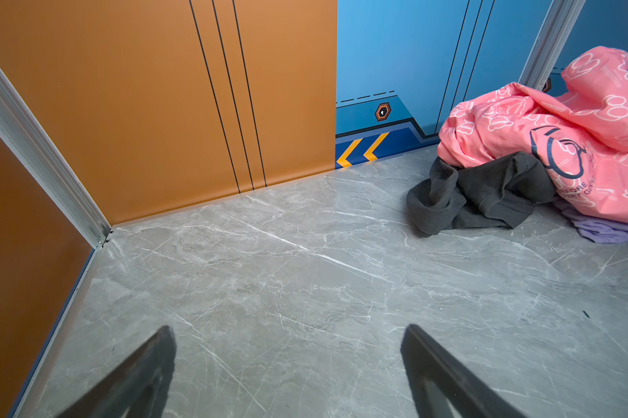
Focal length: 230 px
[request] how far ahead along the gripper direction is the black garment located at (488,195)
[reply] ~11.4 inches
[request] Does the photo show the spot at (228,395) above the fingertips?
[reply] No
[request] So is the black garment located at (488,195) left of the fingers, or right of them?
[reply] Right
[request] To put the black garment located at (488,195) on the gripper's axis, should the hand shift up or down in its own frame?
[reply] Down
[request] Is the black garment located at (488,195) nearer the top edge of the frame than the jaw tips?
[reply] Yes
